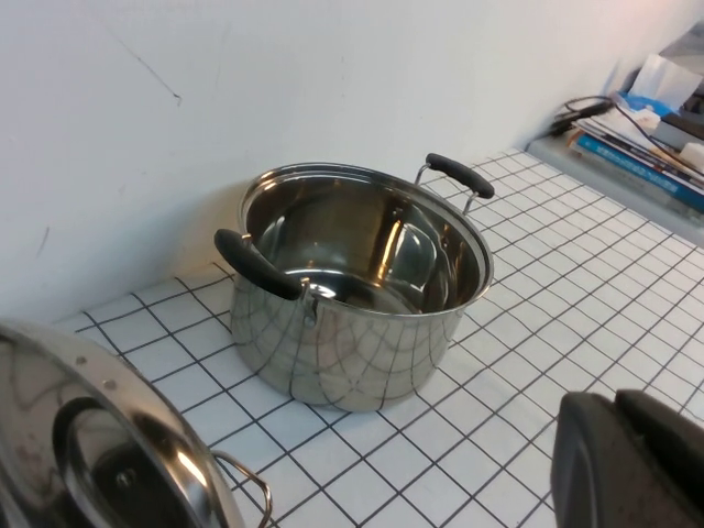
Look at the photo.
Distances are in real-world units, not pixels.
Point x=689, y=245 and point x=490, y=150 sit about 32.8 centimetres from each other.
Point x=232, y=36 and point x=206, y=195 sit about 15.3 centimetres from each other.
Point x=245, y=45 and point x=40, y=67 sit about 17.7 centimetres from each other.
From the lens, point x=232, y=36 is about 54.6 centimetres away.
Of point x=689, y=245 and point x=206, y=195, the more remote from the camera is point x=689, y=245.
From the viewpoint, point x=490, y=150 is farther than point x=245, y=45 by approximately 49.2 centimetres.
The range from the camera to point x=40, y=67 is 44.1 centimetres.
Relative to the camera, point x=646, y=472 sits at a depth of 8.4 centimetres.
